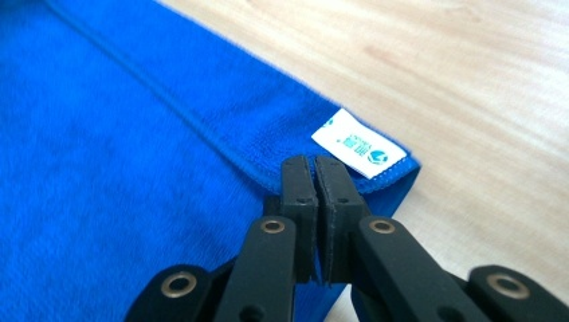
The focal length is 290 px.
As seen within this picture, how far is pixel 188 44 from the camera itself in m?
0.183

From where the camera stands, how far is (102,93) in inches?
6.71

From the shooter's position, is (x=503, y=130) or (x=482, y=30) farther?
(x=482, y=30)

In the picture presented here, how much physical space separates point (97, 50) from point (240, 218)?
0.510 ft

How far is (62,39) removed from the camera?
19.1cm

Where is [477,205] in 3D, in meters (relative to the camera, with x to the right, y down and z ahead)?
(0.087, 0.020, 0.131)

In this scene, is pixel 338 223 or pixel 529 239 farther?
pixel 529 239

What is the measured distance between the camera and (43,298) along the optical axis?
4.83 inches

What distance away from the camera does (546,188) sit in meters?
0.133

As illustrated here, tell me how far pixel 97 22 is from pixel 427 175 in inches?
8.90

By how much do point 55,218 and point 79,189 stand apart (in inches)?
0.63

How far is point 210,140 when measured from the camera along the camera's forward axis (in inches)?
5.73

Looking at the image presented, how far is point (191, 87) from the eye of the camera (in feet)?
0.551

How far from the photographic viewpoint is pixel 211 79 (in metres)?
0.170

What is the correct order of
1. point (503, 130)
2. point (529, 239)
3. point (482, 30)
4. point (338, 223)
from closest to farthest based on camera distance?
1. point (338, 223)
2. point (529, 239)
3. point (503, 130)
4. point (482, 30)

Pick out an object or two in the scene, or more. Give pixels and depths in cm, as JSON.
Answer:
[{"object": "white label", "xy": [358, 150], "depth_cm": 12.9}, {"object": "blue cloth", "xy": [122, 176], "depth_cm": 14.7}]

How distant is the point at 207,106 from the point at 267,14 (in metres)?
0.080

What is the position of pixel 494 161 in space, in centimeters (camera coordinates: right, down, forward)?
(10.1, 0.1, 13.9)
